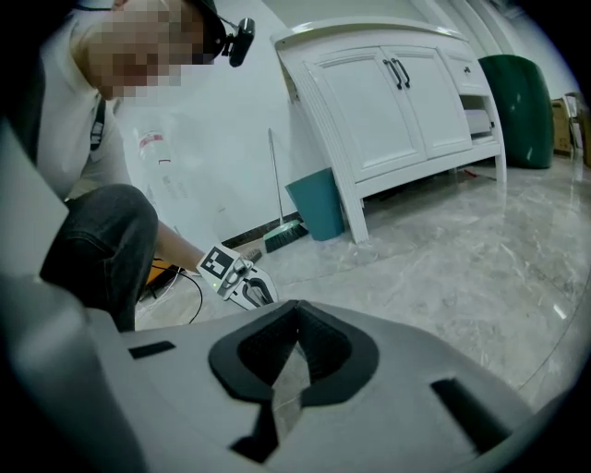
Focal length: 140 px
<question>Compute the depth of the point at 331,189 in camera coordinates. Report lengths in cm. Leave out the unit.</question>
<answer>55.2</answer>
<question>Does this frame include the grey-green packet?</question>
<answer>No.</answer>
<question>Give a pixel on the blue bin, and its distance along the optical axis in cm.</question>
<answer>319,202, 55.6 cm</answer>
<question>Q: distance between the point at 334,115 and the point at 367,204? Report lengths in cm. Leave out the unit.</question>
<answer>60.9</answer>
